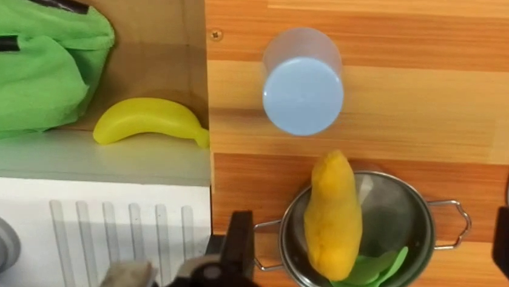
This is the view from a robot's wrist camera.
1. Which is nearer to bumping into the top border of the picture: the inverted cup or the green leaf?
The inverted cup.
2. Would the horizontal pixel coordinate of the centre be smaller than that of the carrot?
Yes.
